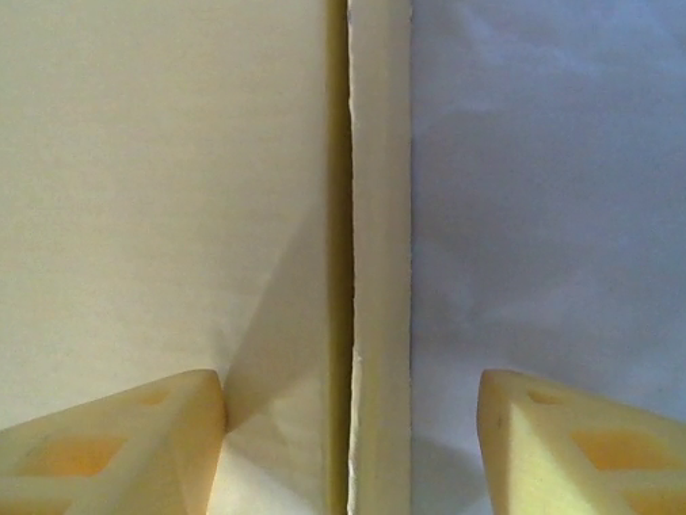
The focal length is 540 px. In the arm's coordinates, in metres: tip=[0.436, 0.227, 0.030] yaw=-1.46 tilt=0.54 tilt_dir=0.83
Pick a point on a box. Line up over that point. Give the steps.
Box: at (162, 142)
Going straight down, the gripper lands at: (350, 396)
Offset right in the image ≈ -0.037 m
Offset up in the image ≈ 0.044 m
Image right, in the arm's axes = (cos(yaw), sin(yaw)) = (cos(-1.46), sin(-1.46)) = (0.111, -0.994)
Image up, in the arm's axes = (-sin(yaw), cos(yaw)) = (0.994, 0.111)
Move = offset right × image right + offset up × image up = -0.037 × (0.111, -0.994) + 0.044 × (0.994, 0.111) = (0.040, 0.042) m
Target = tip + move = (0.436, 0.227) + (0.040, 0.042) = (0.476, 0.269) m
Distance to move = √(0.040² + 0.042²) = 0.058 m
Lined up already (within 0.02 m)? 0.058 ≥ 0.02, so no
